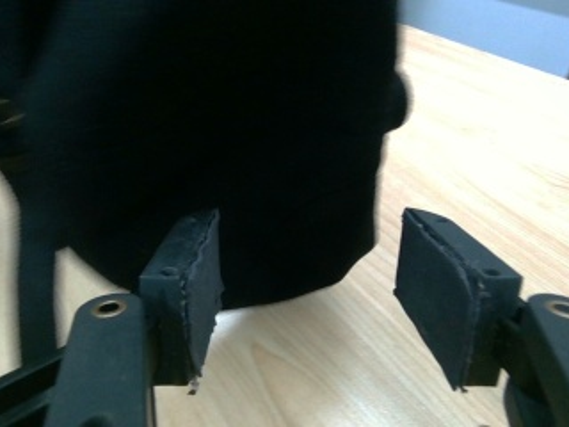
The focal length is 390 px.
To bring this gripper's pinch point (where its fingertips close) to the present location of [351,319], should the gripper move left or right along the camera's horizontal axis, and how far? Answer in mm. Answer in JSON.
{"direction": "right", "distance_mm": 31}

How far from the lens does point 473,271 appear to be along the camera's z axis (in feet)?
0.25

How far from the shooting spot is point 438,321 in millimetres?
88

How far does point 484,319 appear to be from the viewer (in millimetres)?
74

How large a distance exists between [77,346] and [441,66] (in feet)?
1.68

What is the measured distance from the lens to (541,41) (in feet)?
3.90

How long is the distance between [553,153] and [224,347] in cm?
32.2

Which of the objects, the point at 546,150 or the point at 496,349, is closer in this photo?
the point at 496,349

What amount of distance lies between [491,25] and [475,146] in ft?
3.96

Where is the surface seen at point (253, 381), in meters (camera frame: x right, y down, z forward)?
(-0.016, 0.085, 0.195)

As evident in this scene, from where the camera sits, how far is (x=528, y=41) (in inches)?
47.85

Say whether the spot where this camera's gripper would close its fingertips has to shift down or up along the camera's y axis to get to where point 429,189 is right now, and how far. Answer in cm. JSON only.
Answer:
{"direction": "up", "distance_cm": 2.5}

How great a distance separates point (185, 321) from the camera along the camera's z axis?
0.242ft

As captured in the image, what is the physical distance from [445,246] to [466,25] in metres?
1.54

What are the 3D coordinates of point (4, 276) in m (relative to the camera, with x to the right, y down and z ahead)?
(-0.179, 0.040, 0.241)

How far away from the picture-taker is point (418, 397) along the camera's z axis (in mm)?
189

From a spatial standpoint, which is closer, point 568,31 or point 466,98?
point 466,98

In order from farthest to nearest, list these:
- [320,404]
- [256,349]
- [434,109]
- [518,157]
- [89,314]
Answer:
[434,109] → [518,157] → [256,349] → [320,404] → [89,314]

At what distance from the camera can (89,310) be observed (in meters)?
0.07

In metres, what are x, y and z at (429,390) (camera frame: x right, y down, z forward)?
(0.072, 0.088, 0.192)

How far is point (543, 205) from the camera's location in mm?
290

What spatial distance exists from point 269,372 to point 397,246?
121 mm

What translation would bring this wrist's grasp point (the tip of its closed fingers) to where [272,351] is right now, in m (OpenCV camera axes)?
(-0.013, 0.067, 0.094)

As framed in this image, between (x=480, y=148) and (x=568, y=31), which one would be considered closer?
(x=480, y=148)

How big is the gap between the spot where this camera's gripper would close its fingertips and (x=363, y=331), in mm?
124

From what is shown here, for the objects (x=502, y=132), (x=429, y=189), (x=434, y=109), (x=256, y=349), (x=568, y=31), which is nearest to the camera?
(x=256, y=349)

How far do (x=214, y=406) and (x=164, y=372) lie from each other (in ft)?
0.41
